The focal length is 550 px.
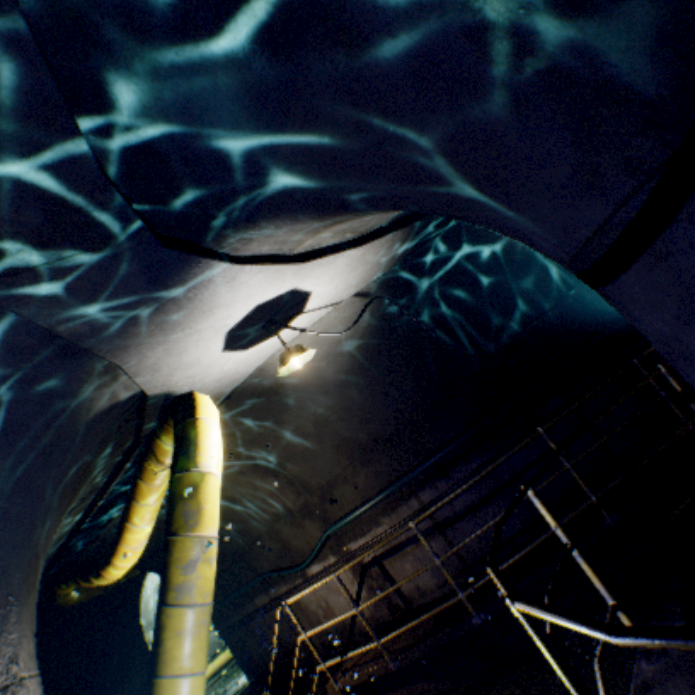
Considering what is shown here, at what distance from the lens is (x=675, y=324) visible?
2.46 m

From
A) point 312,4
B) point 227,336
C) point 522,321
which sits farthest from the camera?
point 522,321

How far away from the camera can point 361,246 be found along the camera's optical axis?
17.2 feet

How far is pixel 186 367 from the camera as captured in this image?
517cm

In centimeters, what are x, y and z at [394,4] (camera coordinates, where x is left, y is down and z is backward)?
(-17, -123, -197)

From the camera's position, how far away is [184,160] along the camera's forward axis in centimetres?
280

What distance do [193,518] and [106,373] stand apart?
136cm

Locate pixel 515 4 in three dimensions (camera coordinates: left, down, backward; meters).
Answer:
(-0.58, -1.18, -1.87)

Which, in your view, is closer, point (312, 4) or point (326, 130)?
point (312, 4)

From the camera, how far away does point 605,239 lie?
7.99 ft

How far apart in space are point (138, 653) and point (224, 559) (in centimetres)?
667

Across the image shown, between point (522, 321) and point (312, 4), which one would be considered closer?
point (312, 4)

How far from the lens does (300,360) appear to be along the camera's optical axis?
18.2 feet

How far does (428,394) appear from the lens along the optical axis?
768 centimetres

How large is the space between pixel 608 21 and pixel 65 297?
2936 mm

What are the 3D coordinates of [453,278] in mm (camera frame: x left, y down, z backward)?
(-1445, -926, -7318)

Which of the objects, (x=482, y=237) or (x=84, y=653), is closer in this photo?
(x=482, y=237)

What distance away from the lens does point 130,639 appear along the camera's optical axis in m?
14.8

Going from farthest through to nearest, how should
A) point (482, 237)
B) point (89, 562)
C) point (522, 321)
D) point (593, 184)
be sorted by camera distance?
point (89, 562) > point (522, 321) > point (482, 237) > point (593, 184)

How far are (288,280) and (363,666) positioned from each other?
210 inches

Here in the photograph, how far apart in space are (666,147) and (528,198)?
667 mm

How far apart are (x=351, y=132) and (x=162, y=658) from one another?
3849 mm

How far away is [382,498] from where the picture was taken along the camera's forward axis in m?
7.82
